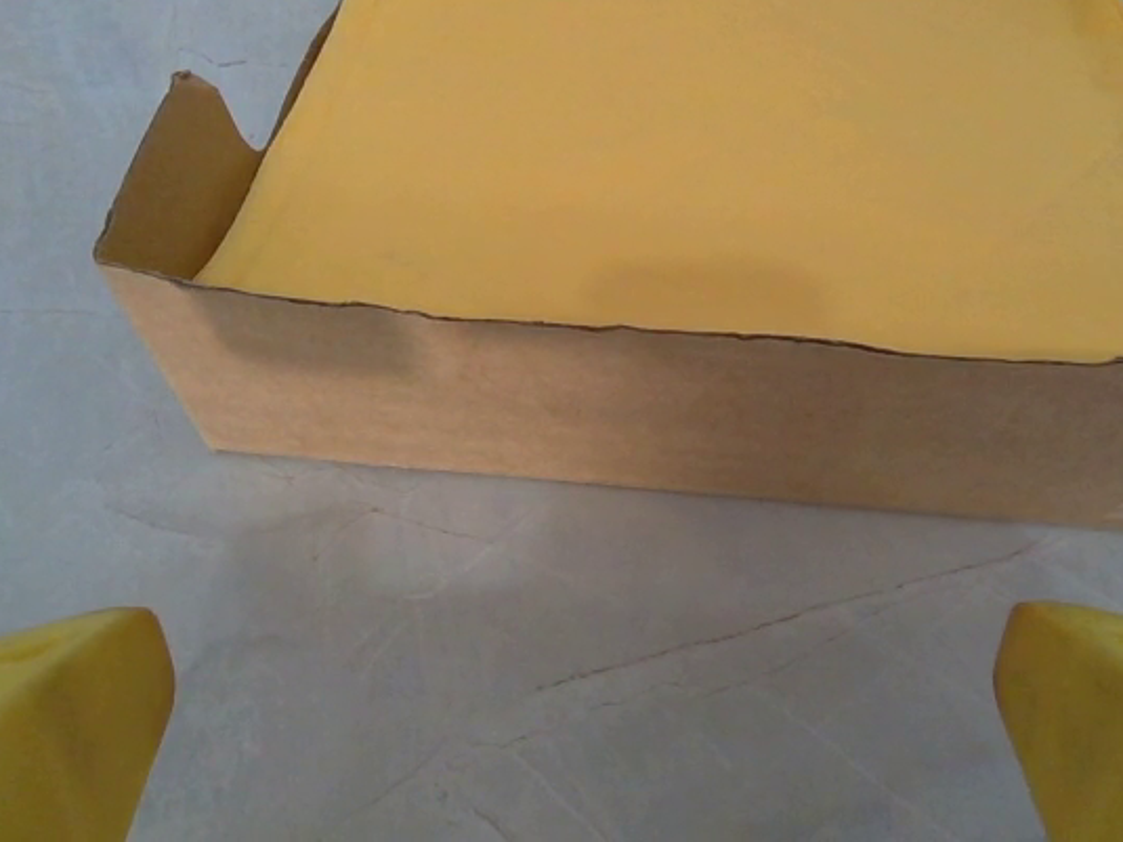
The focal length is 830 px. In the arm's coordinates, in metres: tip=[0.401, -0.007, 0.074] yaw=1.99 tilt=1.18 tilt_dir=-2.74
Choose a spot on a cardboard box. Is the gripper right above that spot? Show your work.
Cardboard box: pixel (649, 425)
Going straight down, the gripper lands at: (567, 779)
Offset right in the image ≈ 0.013 m
Offset up in the image ≈ 0.048 m
Image right, in the arm's axes = (cos(yaw), sin(yaw)) = (cos(1.99), sin(1.99)) = (-0.407, 0.913)
Image up, in the arm's axes = (-sin(yaw), cos(yaw)) = (-0.913, -0.407)
Move = offset right × image right + offset up × image up = 0.013 × (-0.407, 0.913) + 0.048 × (-0.913, -0.407) = (-0.049, -0.008) m
New position = tip + move = (0.401, -0.007) + (-0.049, -0.008) = (0.352, -0.015) m
Distance to move = √((-0.049)² + (-0.008)²) = 0.050 m
Lined up (within 0.02 m)? 0.050 ≥ 0.02, so no
